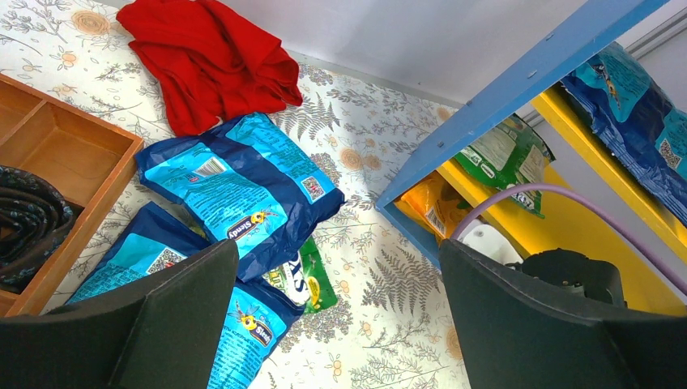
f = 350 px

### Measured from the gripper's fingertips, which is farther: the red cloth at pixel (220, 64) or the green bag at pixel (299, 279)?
red cloth

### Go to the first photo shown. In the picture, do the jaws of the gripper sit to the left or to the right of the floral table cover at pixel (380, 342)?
left

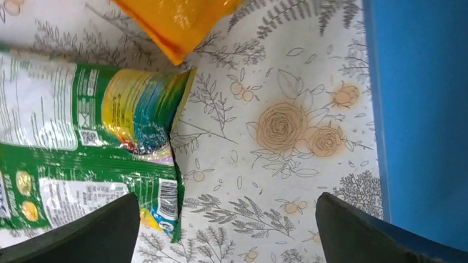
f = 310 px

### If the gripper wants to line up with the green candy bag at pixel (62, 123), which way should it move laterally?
left

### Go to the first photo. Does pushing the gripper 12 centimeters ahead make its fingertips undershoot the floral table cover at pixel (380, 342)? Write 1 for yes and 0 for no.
0

